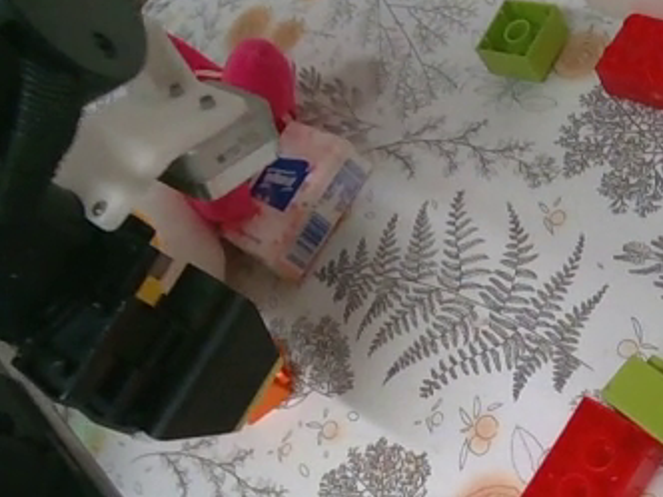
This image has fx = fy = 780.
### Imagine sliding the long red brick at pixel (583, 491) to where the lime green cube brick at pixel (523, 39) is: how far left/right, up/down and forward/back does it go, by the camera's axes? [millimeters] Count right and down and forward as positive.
[-10, -198, +94]

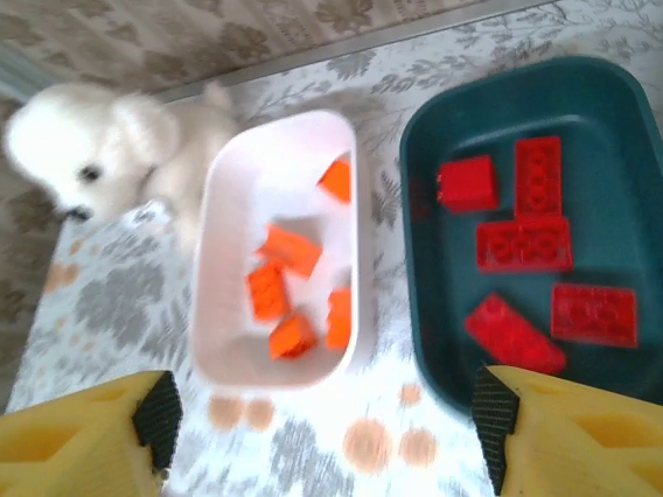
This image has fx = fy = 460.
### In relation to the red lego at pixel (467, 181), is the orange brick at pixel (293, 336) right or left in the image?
left

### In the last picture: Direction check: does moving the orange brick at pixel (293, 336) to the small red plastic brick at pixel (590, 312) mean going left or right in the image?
right

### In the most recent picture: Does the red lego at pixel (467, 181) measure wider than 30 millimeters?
Yes.

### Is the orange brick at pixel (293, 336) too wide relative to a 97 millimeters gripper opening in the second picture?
No.

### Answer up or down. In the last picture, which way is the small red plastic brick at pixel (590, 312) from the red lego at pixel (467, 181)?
down

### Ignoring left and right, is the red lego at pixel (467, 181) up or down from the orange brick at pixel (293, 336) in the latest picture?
up

